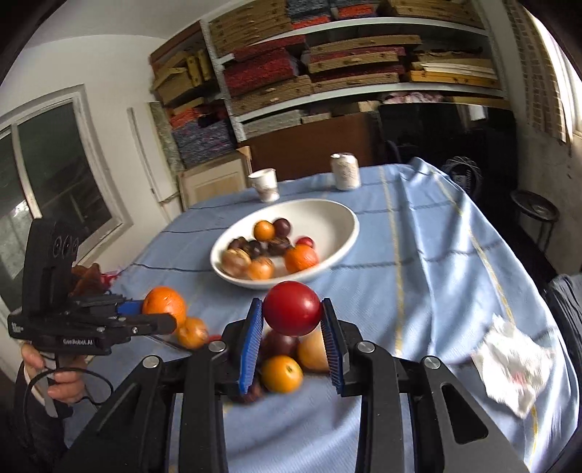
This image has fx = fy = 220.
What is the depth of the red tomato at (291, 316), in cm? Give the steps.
True size: about 3.1 cm
Edges: (291, 281), (291, 336)
Size in the image = 336 - 281 = 55 px
Depth = focal length * true size / size in the image = 220 * 3.1 / 55 = 12.4 cm
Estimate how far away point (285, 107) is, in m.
1.202
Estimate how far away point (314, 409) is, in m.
0.164
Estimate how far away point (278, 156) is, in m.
1.381
